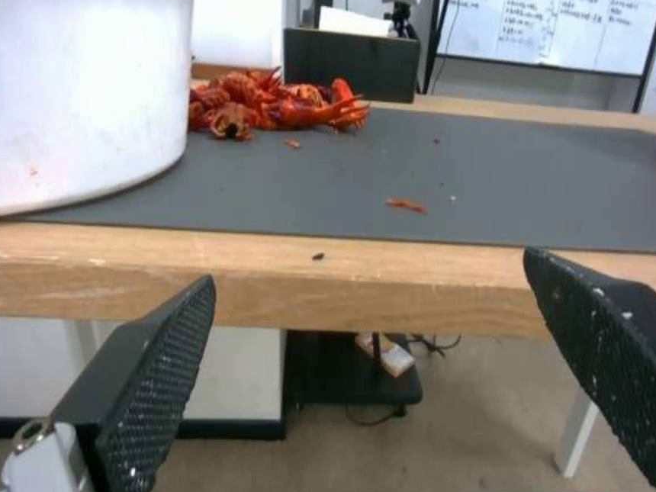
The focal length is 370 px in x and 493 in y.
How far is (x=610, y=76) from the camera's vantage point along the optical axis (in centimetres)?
252.9

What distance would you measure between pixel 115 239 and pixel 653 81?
3400 millimetres

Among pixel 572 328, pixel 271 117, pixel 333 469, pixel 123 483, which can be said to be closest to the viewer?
pixel 123 483

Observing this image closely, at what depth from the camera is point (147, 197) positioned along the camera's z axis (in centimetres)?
20.4

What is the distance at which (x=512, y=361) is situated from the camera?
1393mm

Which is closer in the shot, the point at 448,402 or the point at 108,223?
the point at 108,223

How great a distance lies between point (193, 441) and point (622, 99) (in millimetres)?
3317

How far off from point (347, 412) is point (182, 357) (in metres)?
1.130

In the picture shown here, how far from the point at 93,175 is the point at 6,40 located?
0.175ft

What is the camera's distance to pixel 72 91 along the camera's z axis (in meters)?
0.162

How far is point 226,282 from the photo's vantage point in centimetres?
15.7

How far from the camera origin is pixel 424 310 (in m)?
0.166

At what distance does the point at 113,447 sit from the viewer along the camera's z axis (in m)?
0.067

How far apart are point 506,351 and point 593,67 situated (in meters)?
1.970

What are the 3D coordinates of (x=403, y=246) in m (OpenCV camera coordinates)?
(0.038, 0.000, 0.187)

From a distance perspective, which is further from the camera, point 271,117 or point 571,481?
point 571,481

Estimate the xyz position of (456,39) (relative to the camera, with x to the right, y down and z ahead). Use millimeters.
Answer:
(858, -1034, 2426)

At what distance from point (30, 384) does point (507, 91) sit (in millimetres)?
2945

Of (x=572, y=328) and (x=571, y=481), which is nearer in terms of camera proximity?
(x=572, y=328)

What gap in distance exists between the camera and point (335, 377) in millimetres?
1177

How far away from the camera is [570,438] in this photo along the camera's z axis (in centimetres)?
100.6

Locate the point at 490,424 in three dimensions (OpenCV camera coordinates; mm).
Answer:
(513, 421, 1152)

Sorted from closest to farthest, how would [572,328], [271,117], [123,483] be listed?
[123,483] < [572,328] < [271,117]
